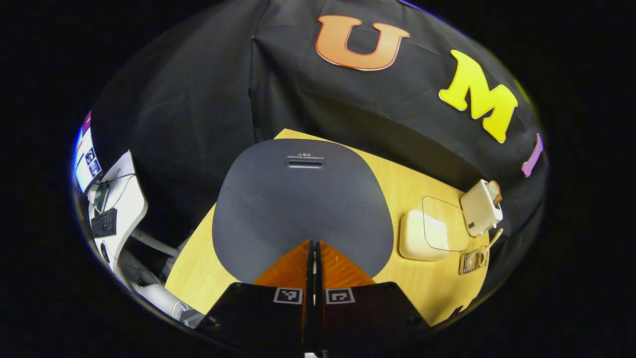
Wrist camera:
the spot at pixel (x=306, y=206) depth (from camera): 16.6 centimetres
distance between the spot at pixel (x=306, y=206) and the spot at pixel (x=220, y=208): 9.7 centimetres
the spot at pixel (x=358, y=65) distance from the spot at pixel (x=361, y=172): 42.6 centimetres
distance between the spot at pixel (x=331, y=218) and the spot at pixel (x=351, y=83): 47.1 centimetres
